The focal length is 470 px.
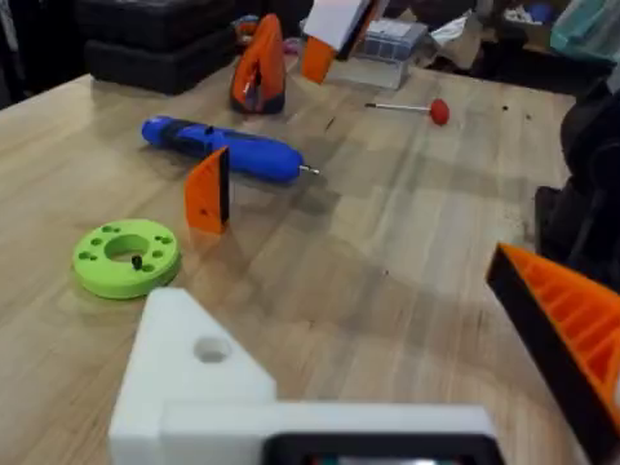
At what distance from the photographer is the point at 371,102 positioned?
2.528 feet

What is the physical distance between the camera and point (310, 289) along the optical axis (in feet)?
1.34

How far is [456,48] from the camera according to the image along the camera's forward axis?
1549 mm

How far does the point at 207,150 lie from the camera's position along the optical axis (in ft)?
1.77

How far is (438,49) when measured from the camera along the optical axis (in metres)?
1.53

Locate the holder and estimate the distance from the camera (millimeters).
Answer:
(202, 375), 121 millimeters

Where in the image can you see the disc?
[128,258]

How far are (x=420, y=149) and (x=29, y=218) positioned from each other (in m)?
0.48

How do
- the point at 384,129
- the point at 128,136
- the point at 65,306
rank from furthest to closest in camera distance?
the point at 384,129
the point at 128,136
the point at 65,306

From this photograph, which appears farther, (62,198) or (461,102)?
(461,102)

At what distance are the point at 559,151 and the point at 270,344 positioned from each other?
0.54m

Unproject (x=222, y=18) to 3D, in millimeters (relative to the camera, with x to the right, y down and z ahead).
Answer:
(-151, -368, 804)

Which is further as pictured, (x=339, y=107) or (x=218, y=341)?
(x=339, y=107)

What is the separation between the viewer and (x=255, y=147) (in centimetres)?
52.1

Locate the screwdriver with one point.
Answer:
(220,141)

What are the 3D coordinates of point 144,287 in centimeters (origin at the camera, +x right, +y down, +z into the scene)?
(-13.5, 4.5, 37.1)

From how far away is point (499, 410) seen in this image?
33.3 centimetres

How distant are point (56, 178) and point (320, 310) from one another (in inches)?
13.29

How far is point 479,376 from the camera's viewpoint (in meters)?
0.35

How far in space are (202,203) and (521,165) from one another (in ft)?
1.41
